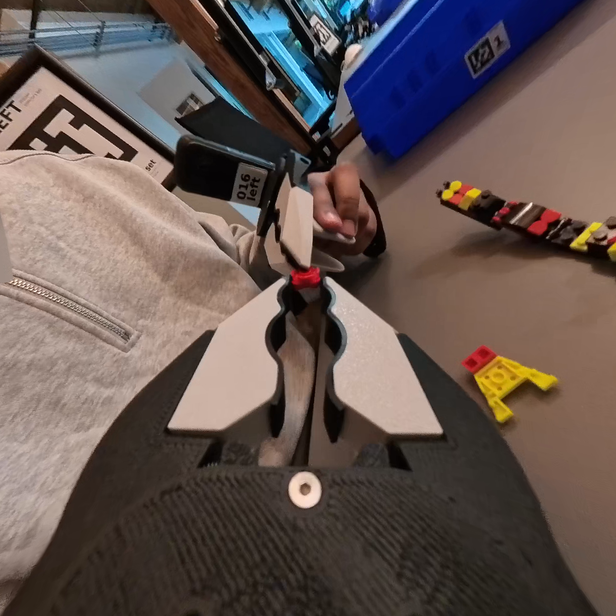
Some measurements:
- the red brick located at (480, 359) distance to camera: 0.15 m
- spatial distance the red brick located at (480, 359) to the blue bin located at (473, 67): 0.36 m
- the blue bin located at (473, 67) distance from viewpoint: 0.31 m
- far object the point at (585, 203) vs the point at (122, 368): the point at (122, 368)
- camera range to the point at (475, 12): 0.27 m
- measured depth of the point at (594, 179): 0.16 m
